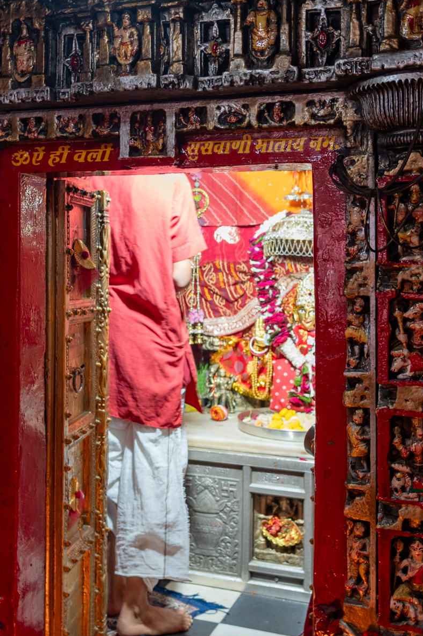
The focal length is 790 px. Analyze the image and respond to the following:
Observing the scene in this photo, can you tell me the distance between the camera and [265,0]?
10.1ft

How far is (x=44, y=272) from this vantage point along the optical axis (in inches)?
148

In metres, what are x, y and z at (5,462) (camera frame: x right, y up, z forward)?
(-0.93, -0.65, 3.48)

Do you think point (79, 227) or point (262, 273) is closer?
point (79, 227)

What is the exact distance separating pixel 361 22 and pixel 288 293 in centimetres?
428

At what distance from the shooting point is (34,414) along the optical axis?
3.63 m

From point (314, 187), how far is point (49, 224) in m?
1.37

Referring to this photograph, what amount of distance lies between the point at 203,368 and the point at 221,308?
0.60 metres

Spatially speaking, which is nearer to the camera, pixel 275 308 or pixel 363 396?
pixel 363 396

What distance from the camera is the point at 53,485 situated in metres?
3.80

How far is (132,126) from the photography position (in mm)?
3279

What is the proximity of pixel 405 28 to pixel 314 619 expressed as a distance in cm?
218

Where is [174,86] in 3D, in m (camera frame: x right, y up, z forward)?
(-0.14, 0.87, 3.14)

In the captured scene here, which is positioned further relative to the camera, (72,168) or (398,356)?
(72,168)

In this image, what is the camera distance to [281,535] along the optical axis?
5.93m

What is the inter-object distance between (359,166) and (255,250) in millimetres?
4235

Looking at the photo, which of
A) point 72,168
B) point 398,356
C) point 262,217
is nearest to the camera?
point 398,356

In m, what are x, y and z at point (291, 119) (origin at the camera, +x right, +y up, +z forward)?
(0.29, 0.73, 3.07)

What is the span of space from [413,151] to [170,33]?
1.05m

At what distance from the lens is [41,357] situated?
3.70 metres

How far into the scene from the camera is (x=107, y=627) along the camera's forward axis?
199 inches

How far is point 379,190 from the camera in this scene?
110 inches

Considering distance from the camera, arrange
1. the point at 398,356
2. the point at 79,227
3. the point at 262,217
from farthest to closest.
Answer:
the point at 262,217
the point at 79,227
the point at 398,356
